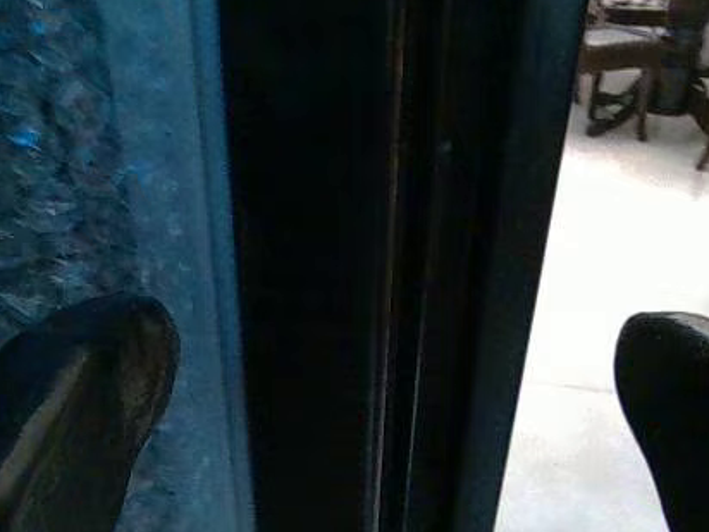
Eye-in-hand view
- Is the distance from the camera to the surface at <472, 395> smaller than the distance from the camera to the surface at <116, 481>? (Y/N)
- N
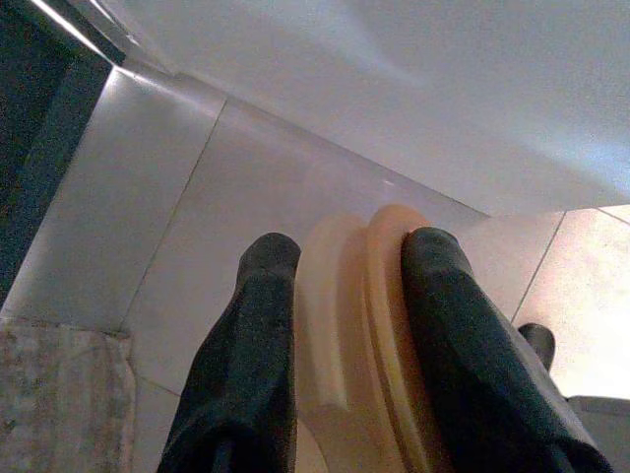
- Is the distance from the camera to the surface at <534, 22> smaller than the distance from the camera to the surface at <327, 366>? (Y/N)
- N
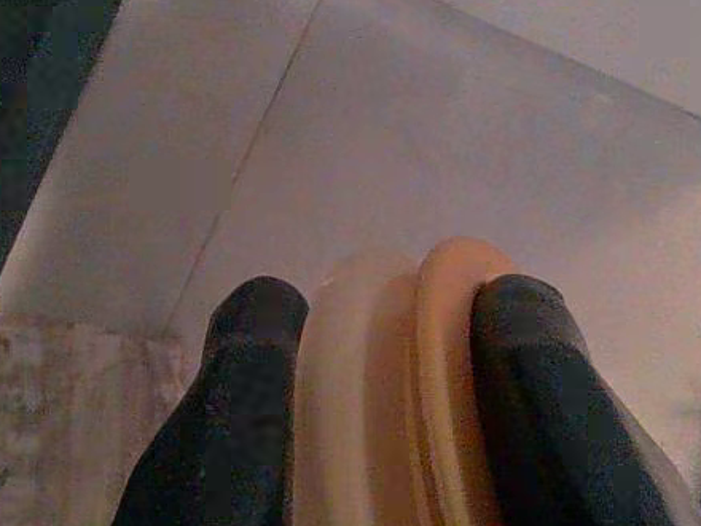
- Is the distance from the camera to the surface at <59, 129> smaller than the distance from the camera to the surface at <403, 370>? (Y/N)
- N
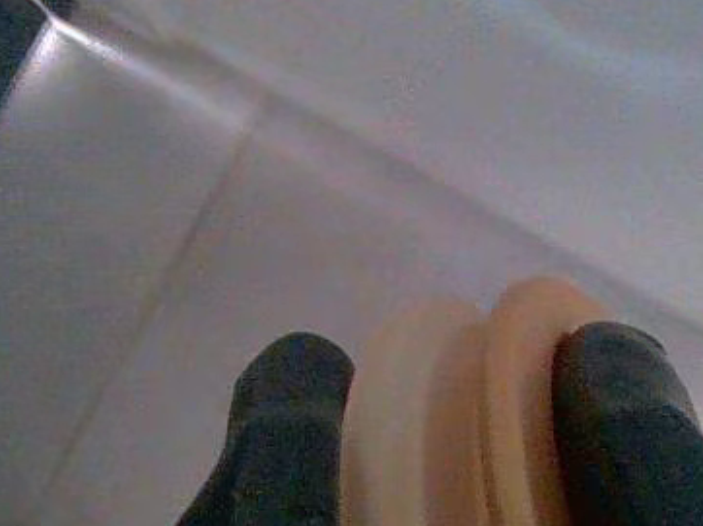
- Is the distance from the camera to the surface at <404, 410> smaller than the distance from the camera to the surface at <189, 342>? (Y/N)
- Y
